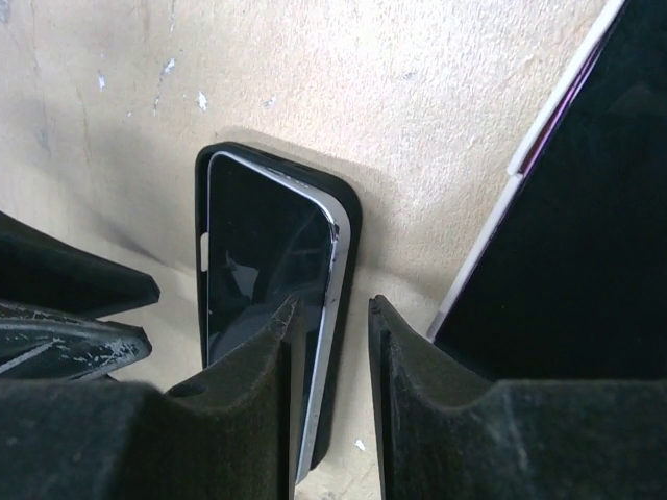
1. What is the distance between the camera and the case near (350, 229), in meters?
0.156 meters
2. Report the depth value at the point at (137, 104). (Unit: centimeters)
20.9 centimeters
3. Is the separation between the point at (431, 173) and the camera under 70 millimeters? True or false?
False
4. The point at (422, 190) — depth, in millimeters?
142 millimeters
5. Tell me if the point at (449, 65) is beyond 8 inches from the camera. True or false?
False
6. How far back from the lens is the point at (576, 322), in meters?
0.117 meters
